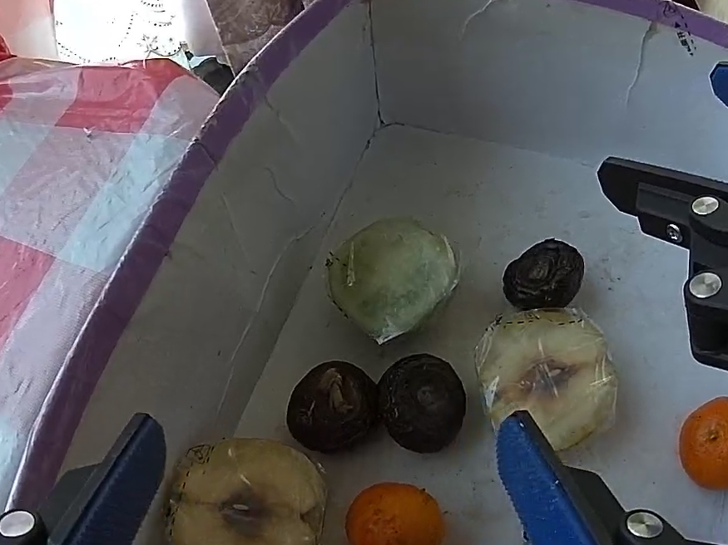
Does a 1 cm opening suffice to grasp the dark round fruit at (x=423, y=403) across its width?
Options: Yes | No
No
Guess how far the dark round fruit at (x=423, y=403) is from the lens.
Options: 43 cm | 20 cm
20 cm
